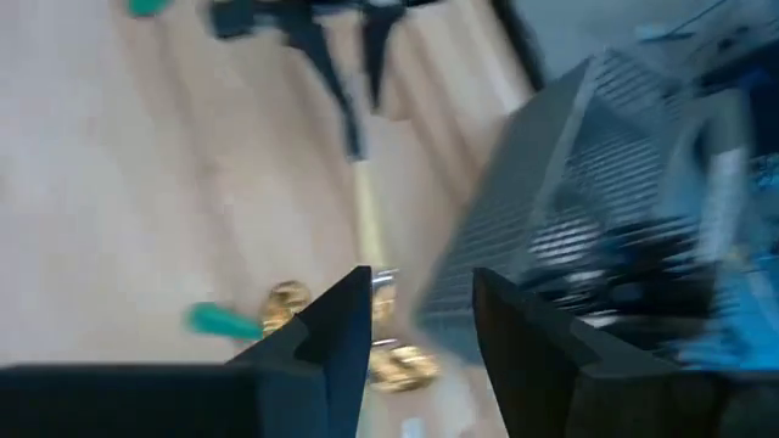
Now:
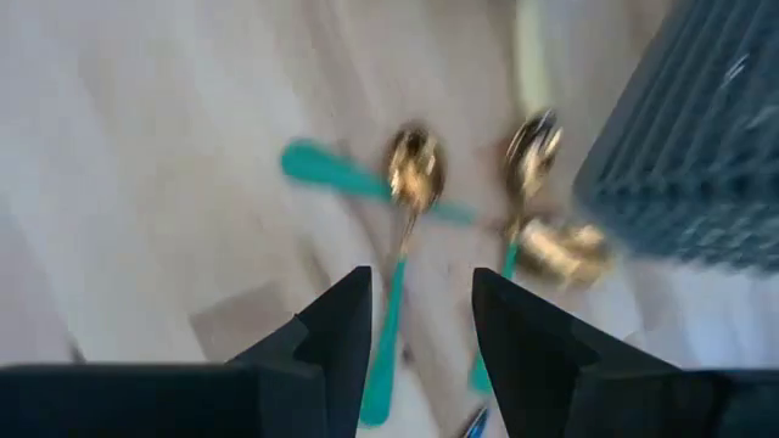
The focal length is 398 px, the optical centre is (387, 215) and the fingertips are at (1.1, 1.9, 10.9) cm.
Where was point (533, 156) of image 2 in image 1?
[379, 299]
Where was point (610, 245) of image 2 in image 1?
[440, 359]
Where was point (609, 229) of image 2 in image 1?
[439, 346]
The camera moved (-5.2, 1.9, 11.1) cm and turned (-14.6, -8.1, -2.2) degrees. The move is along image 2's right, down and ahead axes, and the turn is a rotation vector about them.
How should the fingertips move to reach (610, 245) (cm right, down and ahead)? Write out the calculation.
Match in image 1: (440, 359)
Lens distortion: small
Without the rotation = (440, 359) rotated by (14.6, 8.1, 2.2) degrees = (491, 257)
Shift in x = 491 - 610 = -119 px
Pixels from centre = 491 - 387 = 104 px
Depth = (focal length * move right - pixels from centre * move ahead) / shift = (398 * (-5.2) - 104 * 11.1) / (-119) = (-2069.6 - 1154.4) / (-119) = -3224 / (-119) = 27.1 cm
Right of the camera = (x - centre x) * depth / focal length = (610 - 387) * 27.1 / 398 = 15.2 cm
Down from the camera = (y - centre y) * depth / focal length = (245 - 215) * 27.1 / 398 = 2.0 cm
Offset = (right, down, depth) - fingertips = (15.2, 2.0, 27.1) - (1.1, 1.9, 10.9) = (14.1, 0.1, 16.2) cm
Between the fingers? no
